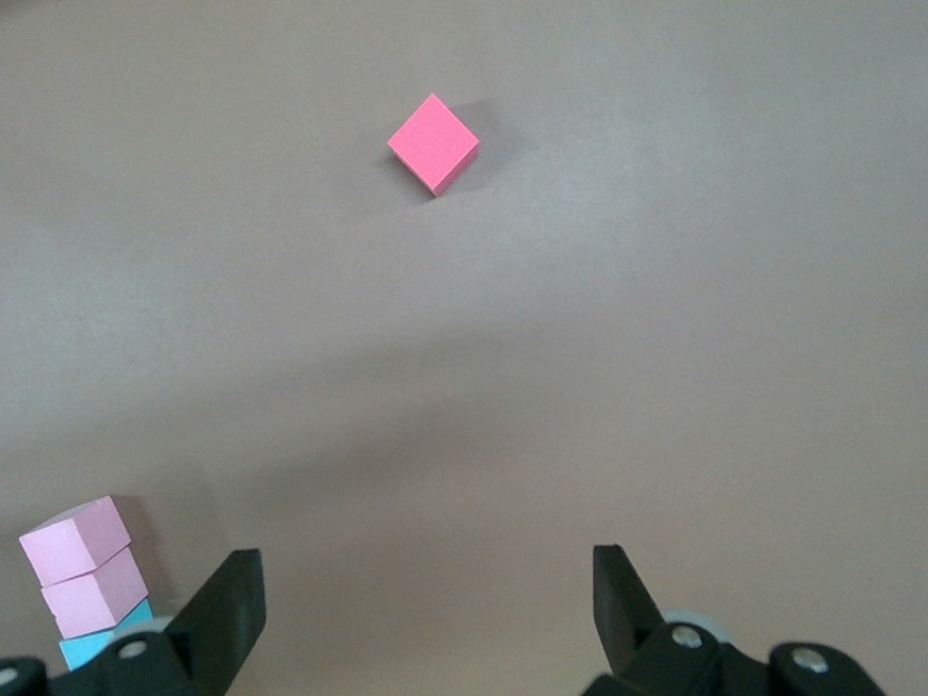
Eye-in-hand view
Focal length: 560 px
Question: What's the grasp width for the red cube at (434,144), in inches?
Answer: Around 2.5 inches across.

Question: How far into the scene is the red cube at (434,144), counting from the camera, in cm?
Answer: Roughly 49.5 centimeters.

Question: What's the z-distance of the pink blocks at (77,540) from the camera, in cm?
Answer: Looks like 55.4 centimeters.

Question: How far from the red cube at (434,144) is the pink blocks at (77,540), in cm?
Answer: Roughly 52.0 centimeters.

